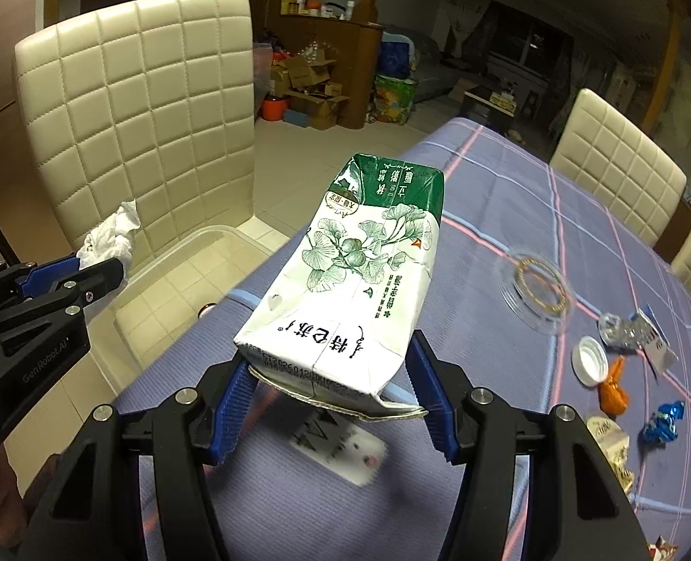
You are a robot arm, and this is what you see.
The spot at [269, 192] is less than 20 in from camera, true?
nope

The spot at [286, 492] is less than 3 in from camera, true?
nope

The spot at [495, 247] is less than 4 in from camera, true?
nope

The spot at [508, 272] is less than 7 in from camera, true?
nope

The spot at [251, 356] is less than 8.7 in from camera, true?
yep

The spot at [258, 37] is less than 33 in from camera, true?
nope

